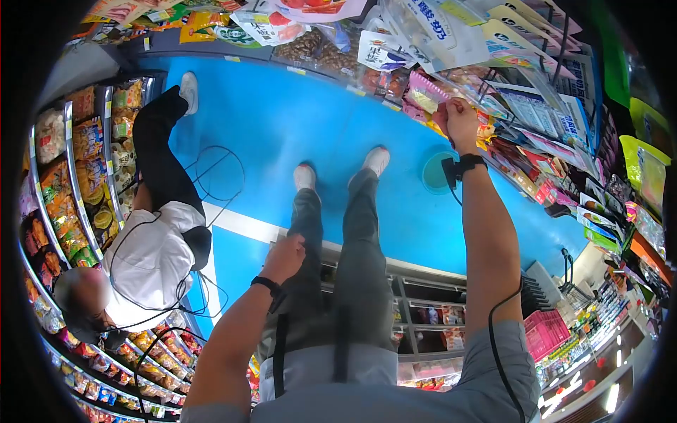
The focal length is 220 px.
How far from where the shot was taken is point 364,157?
109.0 centimetres

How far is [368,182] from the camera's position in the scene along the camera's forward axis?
1017mm

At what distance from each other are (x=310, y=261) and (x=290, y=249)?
30.2cm

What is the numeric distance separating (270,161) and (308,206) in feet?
1.209

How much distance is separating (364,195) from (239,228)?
37.22 inches

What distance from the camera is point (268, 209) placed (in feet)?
4.073

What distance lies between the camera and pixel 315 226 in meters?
1.014

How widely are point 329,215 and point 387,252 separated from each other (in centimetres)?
62.3

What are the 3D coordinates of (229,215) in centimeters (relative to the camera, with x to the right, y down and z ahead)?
(-92.5, 0.7, 149.0)

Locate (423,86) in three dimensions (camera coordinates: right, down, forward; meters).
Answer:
(0.194, -0.334, 0.471)

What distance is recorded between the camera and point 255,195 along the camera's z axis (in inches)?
47.58

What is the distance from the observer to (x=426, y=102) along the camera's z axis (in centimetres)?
56.1

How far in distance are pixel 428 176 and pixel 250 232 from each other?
1.147m

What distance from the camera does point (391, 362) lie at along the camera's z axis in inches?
17.93

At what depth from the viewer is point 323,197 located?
47.97 inches

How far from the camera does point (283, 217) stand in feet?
4.066

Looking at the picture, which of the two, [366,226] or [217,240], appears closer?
[366,226]

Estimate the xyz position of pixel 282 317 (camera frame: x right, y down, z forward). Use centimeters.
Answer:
(-18.2, 28.1, 52.5)

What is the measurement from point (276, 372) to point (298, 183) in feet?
2.987
